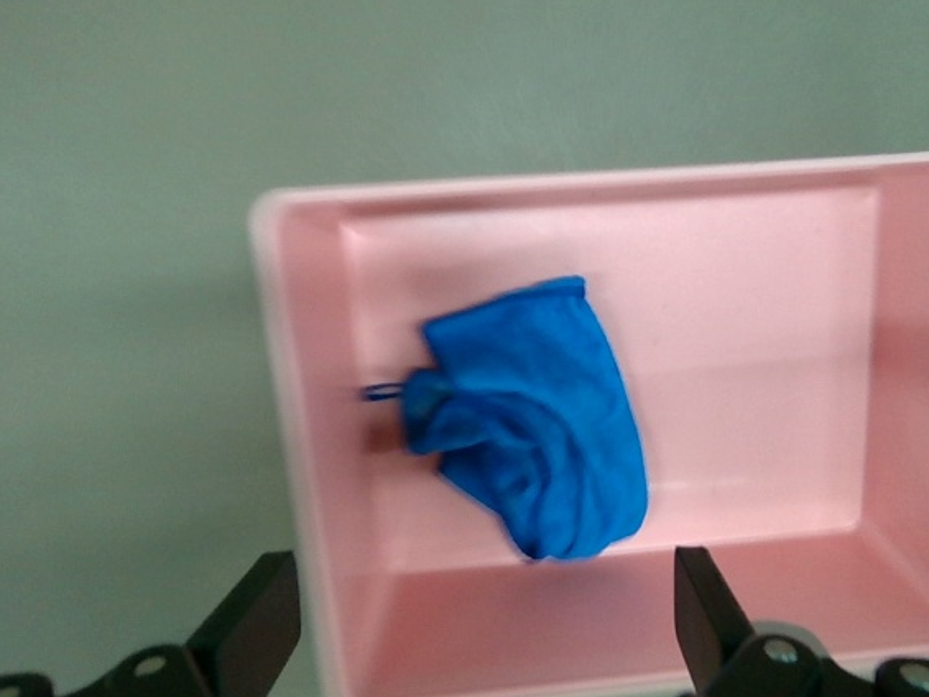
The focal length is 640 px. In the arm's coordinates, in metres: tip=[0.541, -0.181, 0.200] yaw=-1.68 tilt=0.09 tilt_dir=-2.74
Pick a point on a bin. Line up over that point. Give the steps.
Bin: at (770, 309)
Spot straight below the gripper: (488, 374)
Gap right in the image ≈ 0.164 m
Gap up in the image ≈ 0.026 m
Image right, in the arm's axes = (cos(yaw), sin(yaw)) = (cos(-1.68), sin(-1.68)) = (-0.109, -0.994)
Image up, in the arm's axes = (-sin(yaw), cos(yaw)) = (0.994, -0.109)
Move = gap right × image right + gap up × image up = 0.164 × (-0.109, -0.994) + 0.026 × (0.994, -0.109) = (0.008, -0.166) m
New position = tip + move = (0.541, -0.181) + (0.008, -0.166) = (0.549, -0.347) m
Length of the move = √(0.008² + (-0.166)²) = 0.166 m
Lined up already (within 0.02 m)? 0.166 ≥ 0.02, so no
